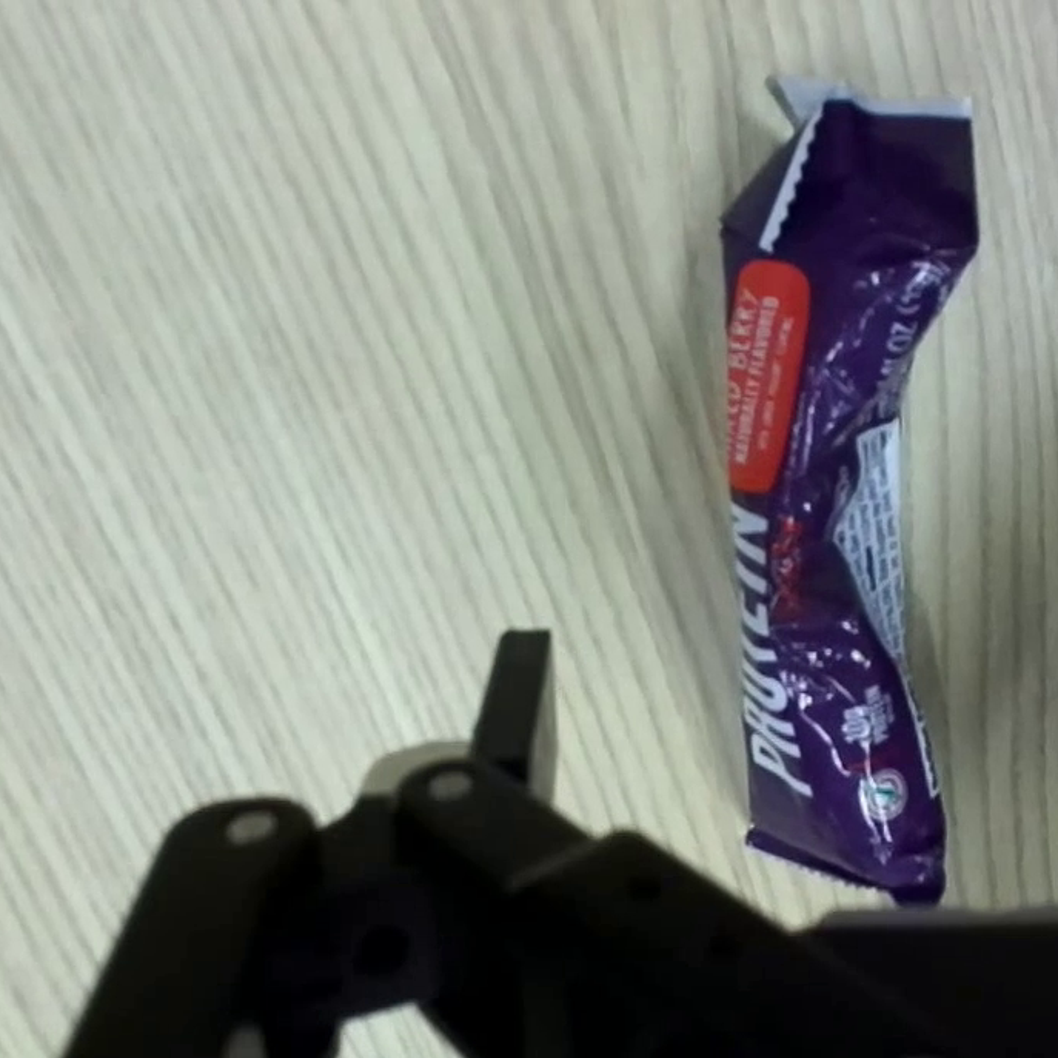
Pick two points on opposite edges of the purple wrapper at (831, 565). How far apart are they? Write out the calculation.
Real size ≈ 13.5 cm
Edges: (815, 870), (856, 95)
Size in the image = sqrt((856 - 815)^2 + (870 - 95)^2) = 776 px
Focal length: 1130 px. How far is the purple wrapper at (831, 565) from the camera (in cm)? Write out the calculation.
Distance from the camera = focal length * real size / size in the image = 1130 * 13.5 / 776 = 19.7 cm
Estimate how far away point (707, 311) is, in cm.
19.9
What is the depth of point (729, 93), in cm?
18.7
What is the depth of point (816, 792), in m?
0.20
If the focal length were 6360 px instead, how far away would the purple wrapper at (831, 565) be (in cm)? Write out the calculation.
Distance from the camera = focal length * real size / size in the image = 6360 * 13.5 / 776 = 110.6 cm
